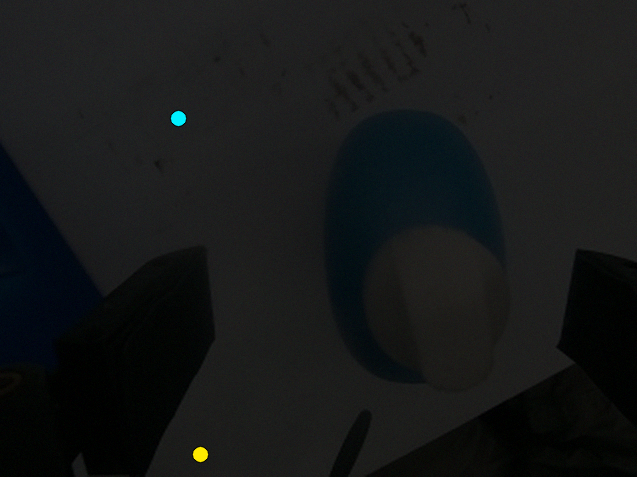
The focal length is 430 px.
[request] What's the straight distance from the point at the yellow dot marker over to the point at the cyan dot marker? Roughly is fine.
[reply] roughly 23 centimetres
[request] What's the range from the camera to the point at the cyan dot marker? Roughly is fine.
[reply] roughly 28 centimetres
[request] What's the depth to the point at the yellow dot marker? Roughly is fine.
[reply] roughly 31 centimetres
